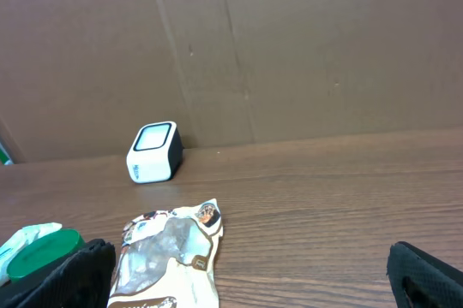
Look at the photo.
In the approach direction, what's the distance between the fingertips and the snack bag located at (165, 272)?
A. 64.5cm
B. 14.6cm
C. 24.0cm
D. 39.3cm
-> B. 14.6cm
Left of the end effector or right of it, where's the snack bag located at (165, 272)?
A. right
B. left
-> B. left
